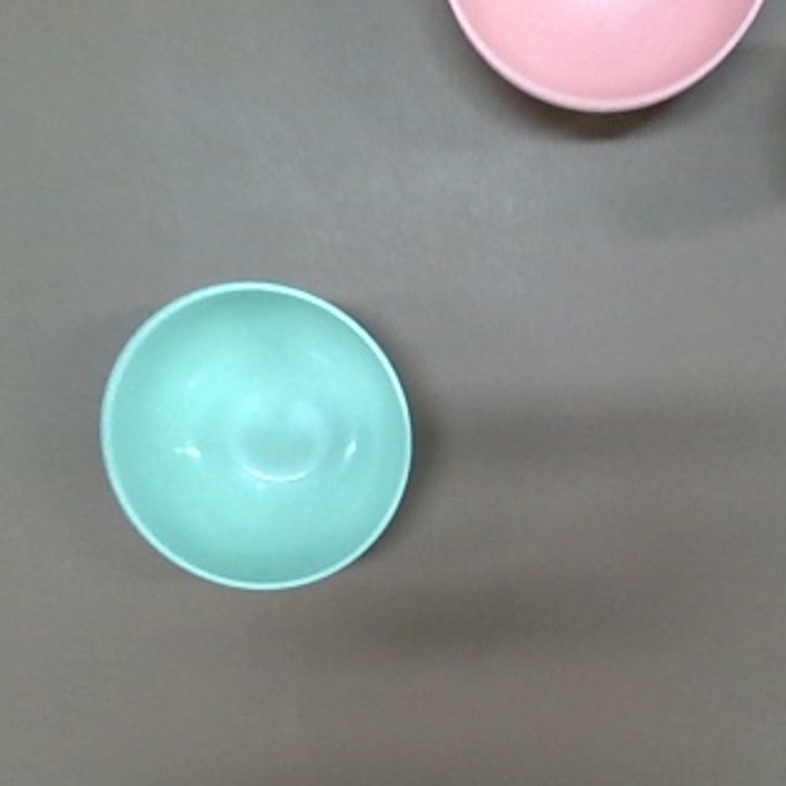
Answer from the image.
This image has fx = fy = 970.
The pink bowl located at [600, 13] is the destination. Which way should the green bowl located at [252, 411] be pushed: left or right?
A: left B: right
B: right
In terms of width, is the green bowl located at [252, 411] larger than 7.3 cm?
A: Yes B: No
A: Yes
I need the image direction: is the green bowl located at [252, 411] up or down from the pink bowl located at [600, 13] in this shot?
A: up B: down
B: down
